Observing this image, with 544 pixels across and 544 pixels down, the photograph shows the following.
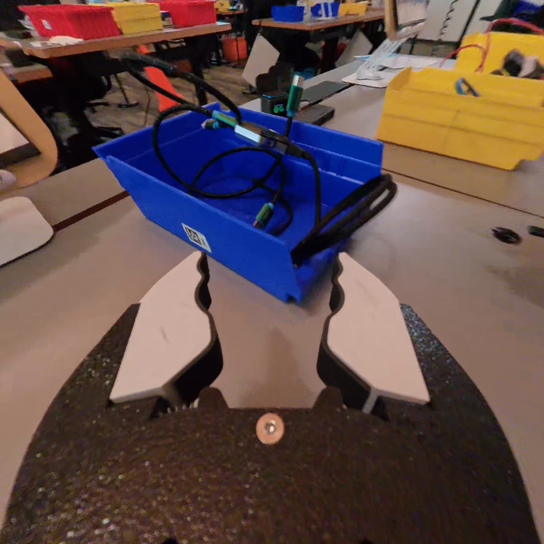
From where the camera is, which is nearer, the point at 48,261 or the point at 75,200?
the point at 48,261

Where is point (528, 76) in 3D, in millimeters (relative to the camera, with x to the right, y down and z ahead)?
(640, -488, 570)

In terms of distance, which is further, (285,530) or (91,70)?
(91,70)

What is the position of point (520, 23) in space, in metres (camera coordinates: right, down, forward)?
(0.704, -0.703, 0.647)

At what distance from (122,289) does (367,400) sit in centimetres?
29.0

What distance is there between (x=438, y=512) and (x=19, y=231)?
0.494m

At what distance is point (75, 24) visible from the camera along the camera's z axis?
3.599 feet

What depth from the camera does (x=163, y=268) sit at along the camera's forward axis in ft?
0.951

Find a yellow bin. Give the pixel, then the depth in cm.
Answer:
(456,123), 43.4 cm

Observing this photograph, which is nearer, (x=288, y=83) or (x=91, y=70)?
(x=288, y=83)

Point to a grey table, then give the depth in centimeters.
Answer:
[427,279], 27.7 centimeters

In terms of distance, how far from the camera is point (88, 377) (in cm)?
6.2

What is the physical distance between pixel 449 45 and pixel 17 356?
640.1 centimetres

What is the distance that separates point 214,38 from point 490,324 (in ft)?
7.386

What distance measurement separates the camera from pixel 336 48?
3098 mm

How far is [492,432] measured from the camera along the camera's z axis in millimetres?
52

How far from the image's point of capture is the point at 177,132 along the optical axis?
34.3cm

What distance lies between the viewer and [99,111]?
9.038 feet

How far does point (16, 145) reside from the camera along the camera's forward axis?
24.6 cm

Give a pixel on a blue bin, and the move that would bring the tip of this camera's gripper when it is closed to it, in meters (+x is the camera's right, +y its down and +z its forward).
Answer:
(235, 235), offset (-0.033, -0.022, 0.064)
